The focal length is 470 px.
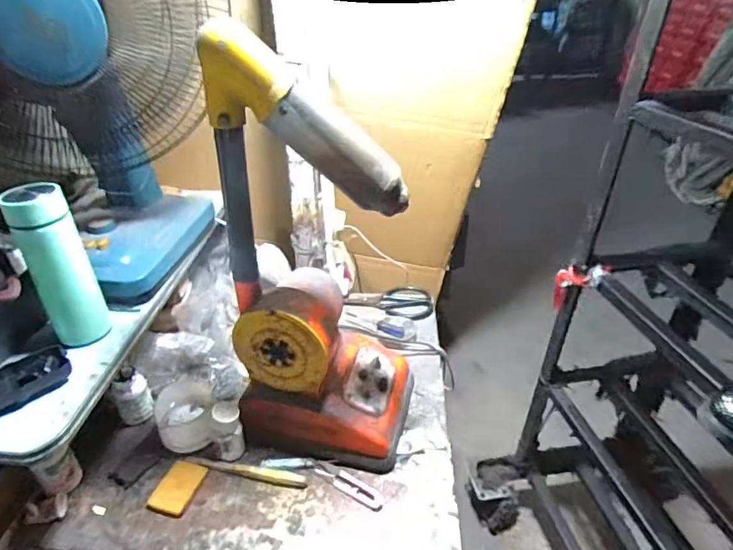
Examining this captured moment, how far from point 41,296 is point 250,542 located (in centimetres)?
38.9

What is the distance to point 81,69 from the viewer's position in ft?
1.75

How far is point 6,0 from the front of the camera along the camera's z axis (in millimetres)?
458

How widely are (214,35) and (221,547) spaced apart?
0.56m

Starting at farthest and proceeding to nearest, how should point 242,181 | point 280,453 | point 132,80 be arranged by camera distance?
1. point 280,453
2. point 132,80
3. point 242,181

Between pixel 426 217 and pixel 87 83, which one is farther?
pixel 426 217

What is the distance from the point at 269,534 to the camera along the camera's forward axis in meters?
0.56

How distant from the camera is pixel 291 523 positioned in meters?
0.58

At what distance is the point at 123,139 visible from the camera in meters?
0.63

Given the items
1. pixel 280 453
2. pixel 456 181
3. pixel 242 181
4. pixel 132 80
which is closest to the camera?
pixel 242 181

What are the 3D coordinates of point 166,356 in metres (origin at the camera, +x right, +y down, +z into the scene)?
(-0.326, 0.133, 0.735)

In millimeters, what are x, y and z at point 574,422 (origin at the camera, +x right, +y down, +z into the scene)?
(321, 231, 758)

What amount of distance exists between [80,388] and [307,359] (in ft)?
0.87

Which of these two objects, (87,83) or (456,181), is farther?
(456,181)

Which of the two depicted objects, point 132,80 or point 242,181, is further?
point 132,80

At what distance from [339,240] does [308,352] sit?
380mm

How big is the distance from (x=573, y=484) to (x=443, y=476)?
53.2 cm

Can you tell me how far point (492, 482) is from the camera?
0.94m

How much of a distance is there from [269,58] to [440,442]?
1.778ft

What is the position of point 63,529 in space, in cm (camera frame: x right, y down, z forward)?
(-38.1, 32.0, 55.1)

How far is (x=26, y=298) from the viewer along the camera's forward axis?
0.53 m

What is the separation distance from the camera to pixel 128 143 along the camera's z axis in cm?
63.7

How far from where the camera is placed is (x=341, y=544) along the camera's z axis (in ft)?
1.84
